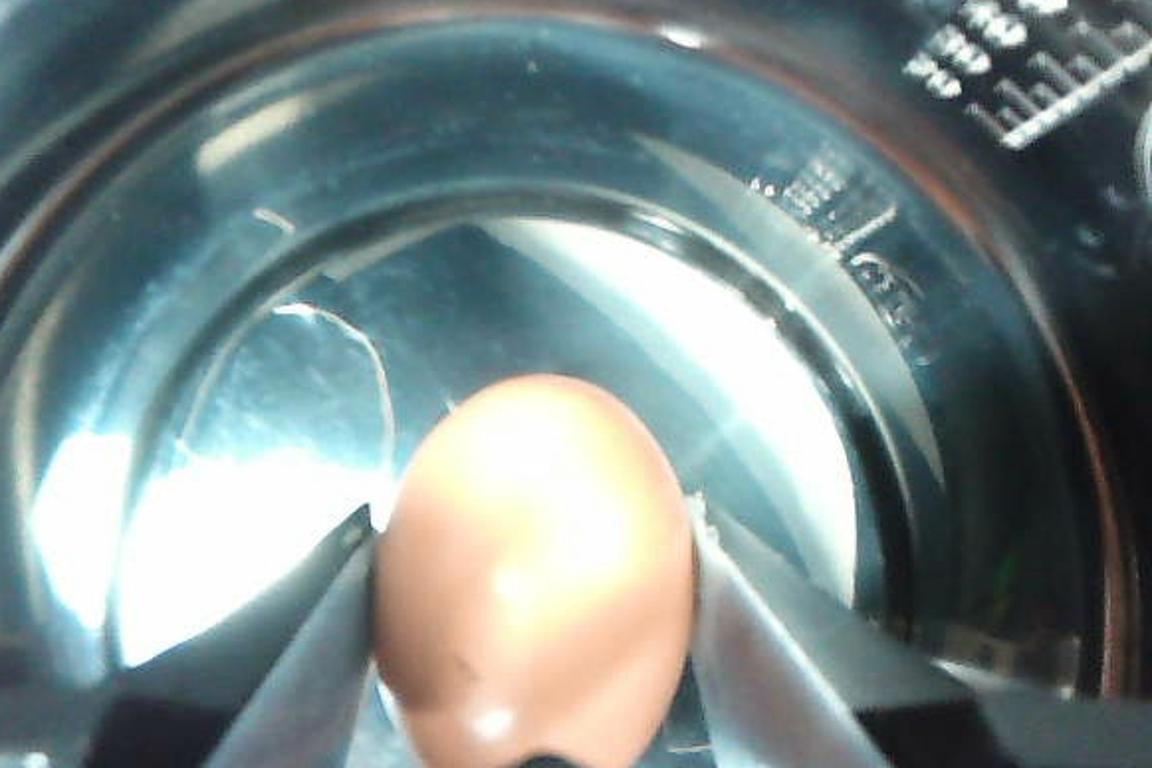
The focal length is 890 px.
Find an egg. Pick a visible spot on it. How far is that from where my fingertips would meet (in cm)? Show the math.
Where the fingertips would meet: pixel (532, 524), depth ≈ 13.4 cm
Egg: pixel (532, 584), depth ≈ 10.9 cm
Ahead = object depth - fingertip depth = 10.9 - 13.4 = -2.5 cm
Right of the fingertips ≈ 0.0 cm
Down from the fingertips ≈ 0.2 cm
Straight-line distance = sqrt(ahead^2 + right^2 + down^2) = sqrt((-2.5)^2 + 0.0^2 + 0.2^2) = 2.5 cm
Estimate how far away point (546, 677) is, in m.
0.107
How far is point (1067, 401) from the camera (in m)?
0.143
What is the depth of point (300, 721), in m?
0.103
